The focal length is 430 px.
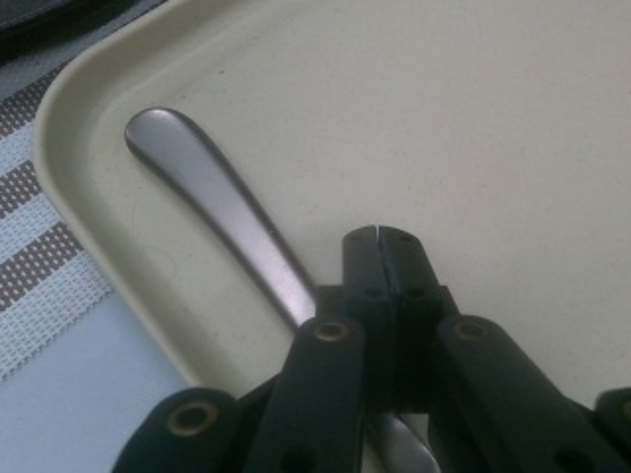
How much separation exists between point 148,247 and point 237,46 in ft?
0.225

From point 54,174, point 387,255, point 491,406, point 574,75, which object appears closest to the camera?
point 491,406

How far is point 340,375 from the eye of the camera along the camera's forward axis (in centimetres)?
6.0

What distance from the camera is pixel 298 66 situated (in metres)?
0.133

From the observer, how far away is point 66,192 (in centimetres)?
11.2

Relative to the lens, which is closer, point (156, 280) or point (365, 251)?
point (365, 251)

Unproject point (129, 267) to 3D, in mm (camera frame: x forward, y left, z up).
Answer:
(109, 47, -8)

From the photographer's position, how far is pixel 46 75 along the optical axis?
13.5 centimetres

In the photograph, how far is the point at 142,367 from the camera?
11.0cm

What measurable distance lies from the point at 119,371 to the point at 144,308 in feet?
0.072

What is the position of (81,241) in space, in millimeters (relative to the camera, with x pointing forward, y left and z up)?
(103, 55, -1)

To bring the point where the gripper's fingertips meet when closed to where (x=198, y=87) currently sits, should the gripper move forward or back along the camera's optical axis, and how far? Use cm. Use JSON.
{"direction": "forward", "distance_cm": 1.8}

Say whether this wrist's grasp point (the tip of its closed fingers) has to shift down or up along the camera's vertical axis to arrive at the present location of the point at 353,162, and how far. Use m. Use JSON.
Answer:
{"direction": "up", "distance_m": 0.028}

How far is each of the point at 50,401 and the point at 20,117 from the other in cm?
8.3

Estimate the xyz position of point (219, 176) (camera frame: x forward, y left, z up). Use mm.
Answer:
(118, 26, 16)

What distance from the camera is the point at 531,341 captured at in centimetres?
11.1

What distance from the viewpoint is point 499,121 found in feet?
0.425

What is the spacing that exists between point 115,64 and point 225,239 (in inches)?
2.44

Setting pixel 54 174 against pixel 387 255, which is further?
pixel 54 174

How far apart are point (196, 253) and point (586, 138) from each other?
0.400 ft

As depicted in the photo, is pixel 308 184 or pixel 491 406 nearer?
pixel 491 406

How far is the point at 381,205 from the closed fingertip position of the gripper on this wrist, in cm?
1.8

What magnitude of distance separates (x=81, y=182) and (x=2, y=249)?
28 millimetres

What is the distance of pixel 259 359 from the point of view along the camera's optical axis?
0.108 meters

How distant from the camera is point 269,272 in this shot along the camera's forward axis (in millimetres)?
111

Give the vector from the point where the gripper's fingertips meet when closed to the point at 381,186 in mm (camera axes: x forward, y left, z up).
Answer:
(10, -4, 21)

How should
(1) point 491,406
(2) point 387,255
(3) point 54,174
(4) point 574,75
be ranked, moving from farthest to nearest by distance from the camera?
(4) point 574,75
(3) point 54,174
(2) point 387,255
(1) point 491,406
